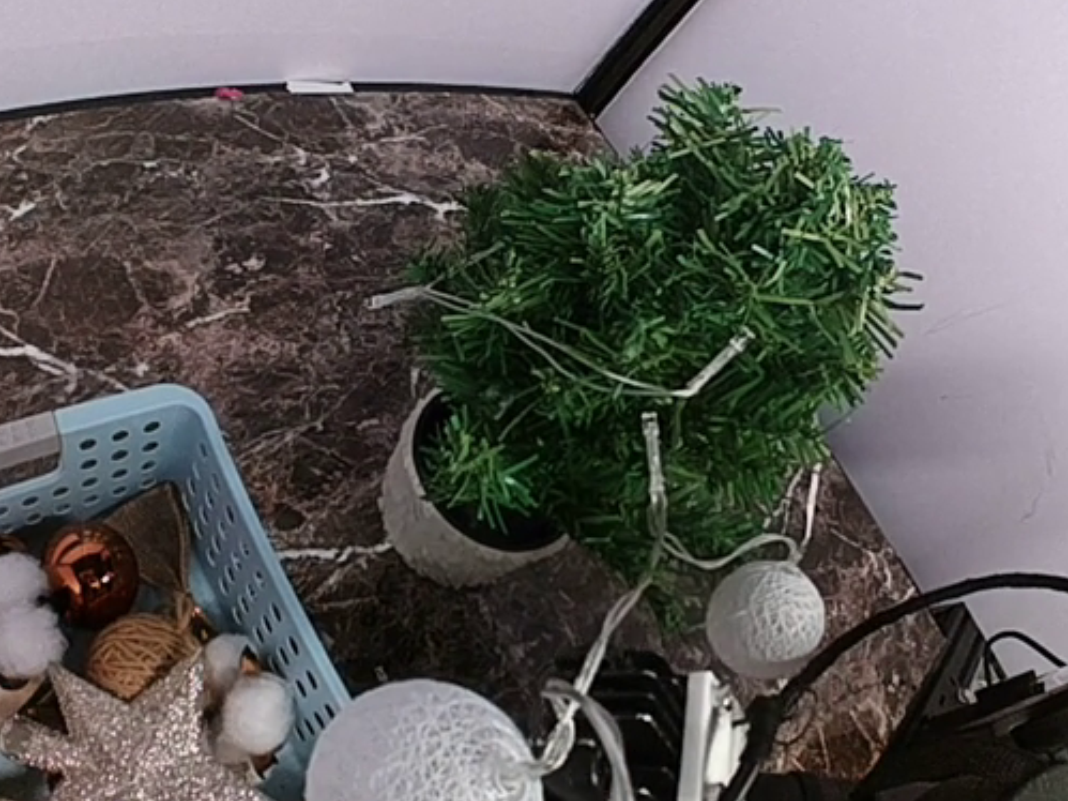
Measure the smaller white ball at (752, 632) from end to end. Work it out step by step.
Physical span ≈ 4.9 cm
Edge pixels: (722, 663), (807, 578)
Span in the image = √((807 − 722)² + (663 − 578)²) = 120 px
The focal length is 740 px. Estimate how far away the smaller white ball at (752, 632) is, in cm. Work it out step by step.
Distance from the camera = focal length × physical span / span in the image = 740 × 4.9 / 120 = 30.2 cm
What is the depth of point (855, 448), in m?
0.77
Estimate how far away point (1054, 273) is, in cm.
58.4
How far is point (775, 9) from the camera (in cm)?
65.8
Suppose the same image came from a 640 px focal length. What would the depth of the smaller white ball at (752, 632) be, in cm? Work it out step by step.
Distance from the camera = focal length × physical span / span in the image = 640 × 4.9 / 120 = 26.1 cm
